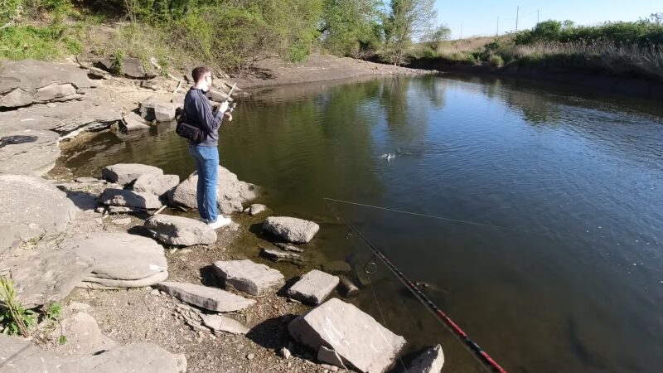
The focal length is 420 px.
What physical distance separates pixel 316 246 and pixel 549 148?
8.89 meters

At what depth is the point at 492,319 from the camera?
16.8ft

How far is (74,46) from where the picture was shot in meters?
18.5

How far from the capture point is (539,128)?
49.5 feet

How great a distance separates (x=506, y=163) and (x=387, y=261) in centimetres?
622

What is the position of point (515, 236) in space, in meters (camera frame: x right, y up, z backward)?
(3.12, -0.85, -7.09)

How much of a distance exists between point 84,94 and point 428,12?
140ft

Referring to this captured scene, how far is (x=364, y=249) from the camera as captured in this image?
6734 millimetres

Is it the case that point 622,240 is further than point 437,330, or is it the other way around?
point 622,240

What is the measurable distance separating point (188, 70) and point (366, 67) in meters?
21.5

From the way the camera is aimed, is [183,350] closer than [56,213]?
Yes

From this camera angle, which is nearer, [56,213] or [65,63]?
[56,213]

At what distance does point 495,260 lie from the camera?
251 inches

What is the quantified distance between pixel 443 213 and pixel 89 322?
19.8 feet

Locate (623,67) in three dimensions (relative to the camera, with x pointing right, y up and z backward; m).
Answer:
(18.64, 7.59, -26.70)

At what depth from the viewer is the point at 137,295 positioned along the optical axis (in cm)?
484

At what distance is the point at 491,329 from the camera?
4.94 meters

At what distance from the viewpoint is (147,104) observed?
1686cm

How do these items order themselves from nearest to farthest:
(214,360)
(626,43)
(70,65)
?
(214,360) < (70,65) < (626,43)

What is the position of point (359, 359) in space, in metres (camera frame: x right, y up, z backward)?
(0.28, -1.72, -4.17)

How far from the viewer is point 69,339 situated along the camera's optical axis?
3736mm

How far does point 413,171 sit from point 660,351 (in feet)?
20.9

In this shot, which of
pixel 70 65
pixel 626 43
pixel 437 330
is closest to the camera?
pixel 437 330
